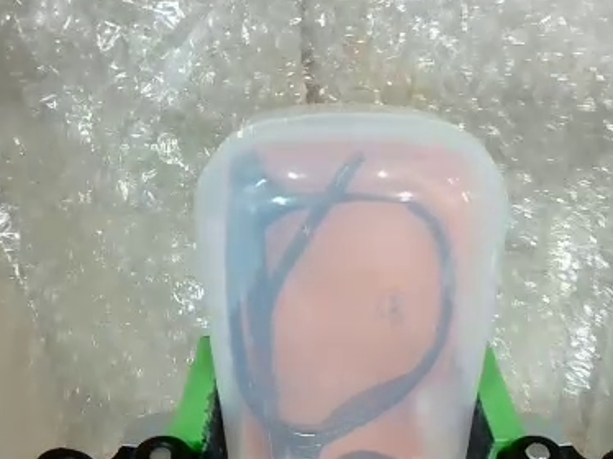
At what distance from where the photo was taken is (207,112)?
170 mm

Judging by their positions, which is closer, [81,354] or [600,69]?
[600,69]

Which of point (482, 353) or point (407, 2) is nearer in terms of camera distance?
point (482, 353)

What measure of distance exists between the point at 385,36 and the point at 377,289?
7.5 centimetres

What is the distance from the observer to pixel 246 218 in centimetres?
11.3

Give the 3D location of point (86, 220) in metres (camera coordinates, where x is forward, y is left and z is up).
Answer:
(0.195, 0.076, 0.003)

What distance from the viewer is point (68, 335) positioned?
220 mm

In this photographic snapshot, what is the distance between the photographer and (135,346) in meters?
0.215

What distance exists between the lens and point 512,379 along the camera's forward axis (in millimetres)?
192

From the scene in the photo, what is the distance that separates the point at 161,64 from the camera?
0.166m

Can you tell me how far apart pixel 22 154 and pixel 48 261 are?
42 mm

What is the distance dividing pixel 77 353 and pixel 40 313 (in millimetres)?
22

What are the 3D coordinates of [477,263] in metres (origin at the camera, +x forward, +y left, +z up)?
(0.111, -0.033, -0.007)

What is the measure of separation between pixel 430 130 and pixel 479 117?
0.058 m

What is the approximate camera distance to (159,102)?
0.171 metres

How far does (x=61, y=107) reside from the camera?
0.177 m

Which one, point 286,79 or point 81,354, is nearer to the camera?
point 286,79
